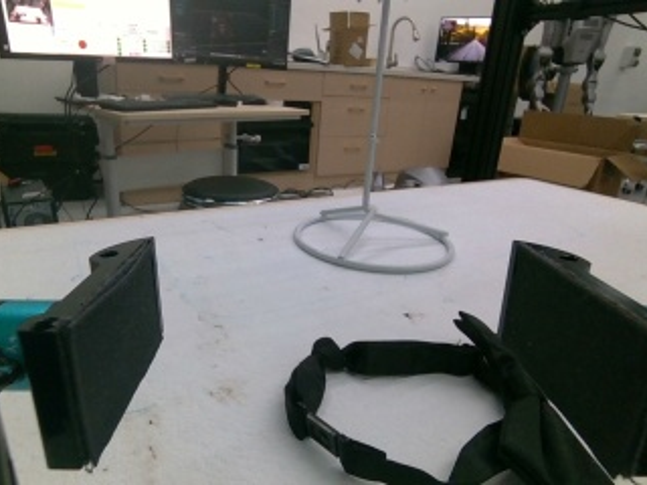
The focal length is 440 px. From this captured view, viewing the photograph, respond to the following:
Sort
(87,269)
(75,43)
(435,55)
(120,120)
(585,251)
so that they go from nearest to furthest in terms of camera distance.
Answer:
(87,269) < (585,251) < (120,120) < (75,43) < (435,55)

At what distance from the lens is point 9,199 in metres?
1.399

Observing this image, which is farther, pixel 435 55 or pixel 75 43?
pixel 435 55

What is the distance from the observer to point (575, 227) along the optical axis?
491mm

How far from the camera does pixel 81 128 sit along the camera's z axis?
2.378 meters

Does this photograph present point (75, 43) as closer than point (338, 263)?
No

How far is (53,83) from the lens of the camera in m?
2.591

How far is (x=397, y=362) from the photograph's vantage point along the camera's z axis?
0.719 ft

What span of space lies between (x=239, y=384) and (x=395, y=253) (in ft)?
0.678

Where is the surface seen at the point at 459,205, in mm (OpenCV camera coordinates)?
(162, -45, 539)

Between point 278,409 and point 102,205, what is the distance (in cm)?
252.9

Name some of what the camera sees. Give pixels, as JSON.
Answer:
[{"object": "bow tie", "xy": [423, 411]}]

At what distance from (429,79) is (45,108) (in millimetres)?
2549

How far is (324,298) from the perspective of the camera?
29.0 centimetres

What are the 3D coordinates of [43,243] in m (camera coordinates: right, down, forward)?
(-0.224, 0.001, 0.333)

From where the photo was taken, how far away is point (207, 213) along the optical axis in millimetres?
439

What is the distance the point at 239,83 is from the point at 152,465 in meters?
2.581

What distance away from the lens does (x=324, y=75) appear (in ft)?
9.136
